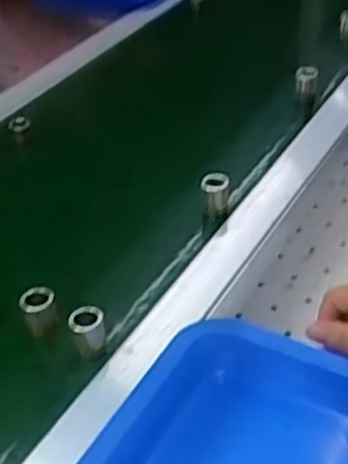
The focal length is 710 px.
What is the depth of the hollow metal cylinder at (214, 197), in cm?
62.3
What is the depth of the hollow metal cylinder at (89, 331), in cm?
49.8
